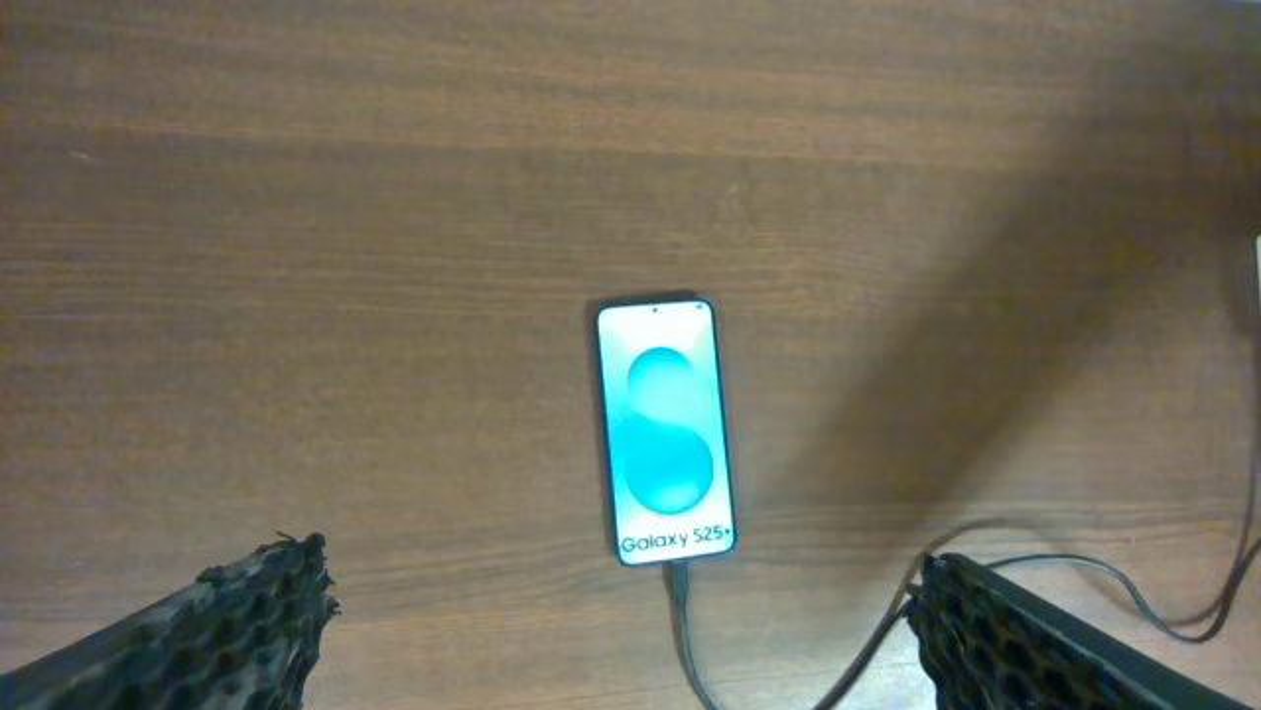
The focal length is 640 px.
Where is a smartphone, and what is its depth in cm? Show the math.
Location: (655, 336)
Opposite edges: (654, 302), (677, 559)
Apparent span = sqrt((677 - 654)^2 + (559 - 302)^2) = 258 px
True span ≈ 15.8 cm
Distance from the camera = focal length * true span / apparent span = 640 * 15.8 / 258 = 39.2 cm
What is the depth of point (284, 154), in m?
0.373
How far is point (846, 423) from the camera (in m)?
0.426
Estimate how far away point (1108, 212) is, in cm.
47.8
